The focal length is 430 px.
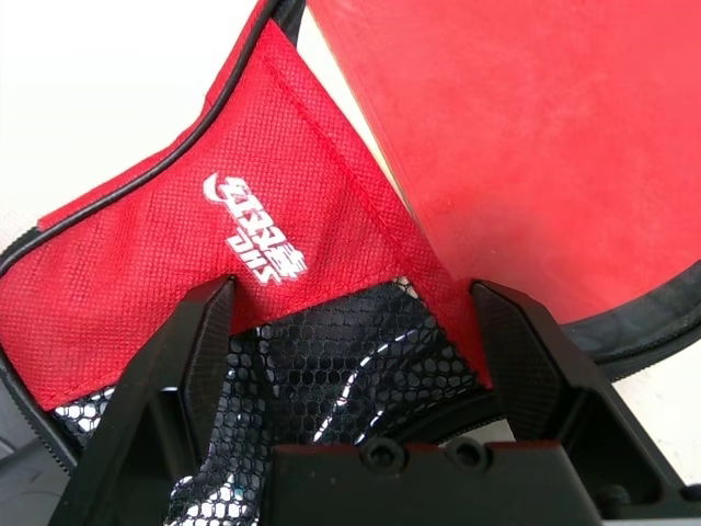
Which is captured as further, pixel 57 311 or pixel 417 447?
pixel 57 311

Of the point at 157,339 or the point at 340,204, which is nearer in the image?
the point at 157,339

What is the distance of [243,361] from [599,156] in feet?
0.488

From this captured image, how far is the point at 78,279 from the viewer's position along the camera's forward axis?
152mm

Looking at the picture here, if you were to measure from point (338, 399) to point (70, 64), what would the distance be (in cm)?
15.8

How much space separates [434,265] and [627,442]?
3.34 inches

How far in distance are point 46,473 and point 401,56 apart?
19.5 centimetres

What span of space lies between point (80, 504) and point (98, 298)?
10.5 cm

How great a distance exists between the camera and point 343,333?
0.506 ft

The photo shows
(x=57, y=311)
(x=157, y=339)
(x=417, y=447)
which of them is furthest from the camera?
(x=57, y=311)

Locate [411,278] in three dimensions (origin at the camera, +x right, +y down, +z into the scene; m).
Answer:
(0.024, 0.006, 0.153)

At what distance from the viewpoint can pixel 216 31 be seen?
15.6 cm

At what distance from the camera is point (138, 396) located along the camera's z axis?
0.079 m

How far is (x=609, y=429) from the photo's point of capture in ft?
0.264

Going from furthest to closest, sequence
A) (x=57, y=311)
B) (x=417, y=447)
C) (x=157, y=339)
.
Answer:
1. (x=57, y=311)
2. (x=157, y=339)
3. (x=417, y=447)

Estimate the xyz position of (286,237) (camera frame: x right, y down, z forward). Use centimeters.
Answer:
(-2.0, -0.9, 15.1)

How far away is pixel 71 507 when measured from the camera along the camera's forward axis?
0.061 metres

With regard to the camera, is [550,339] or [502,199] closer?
[550,339]

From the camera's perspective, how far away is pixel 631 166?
155 millimetres

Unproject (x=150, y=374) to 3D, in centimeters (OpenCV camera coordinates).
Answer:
(-3.8, 2.2, 8.4)

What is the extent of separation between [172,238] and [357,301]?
0.227ft

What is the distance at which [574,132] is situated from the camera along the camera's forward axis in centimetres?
15.6

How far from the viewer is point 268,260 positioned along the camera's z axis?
15.2cm
